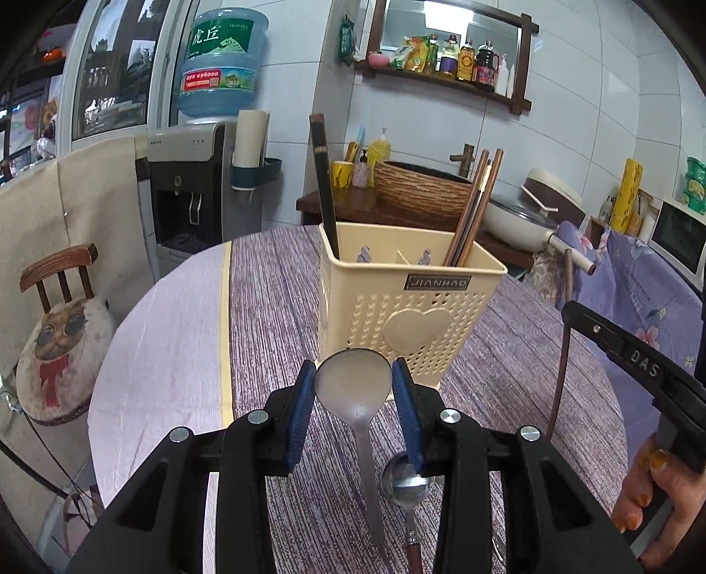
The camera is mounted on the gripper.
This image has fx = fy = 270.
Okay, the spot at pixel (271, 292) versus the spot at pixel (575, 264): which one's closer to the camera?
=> Should be the spot at pixel (271, 292).
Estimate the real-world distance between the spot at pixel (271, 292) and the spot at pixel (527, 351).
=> It comes to 15.6 inches.
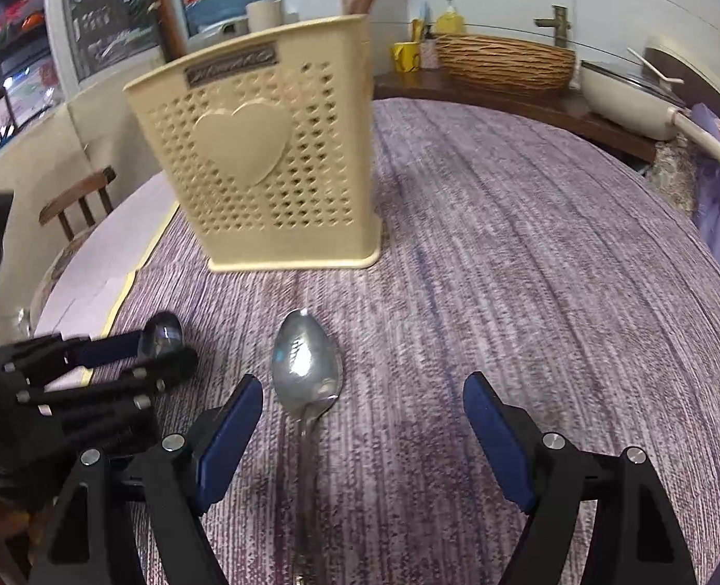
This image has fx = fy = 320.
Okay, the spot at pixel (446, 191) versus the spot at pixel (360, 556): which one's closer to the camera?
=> Should be the spot at pixel (360, 556).
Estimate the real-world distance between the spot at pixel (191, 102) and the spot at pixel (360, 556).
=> It comes to 9.1 inches.
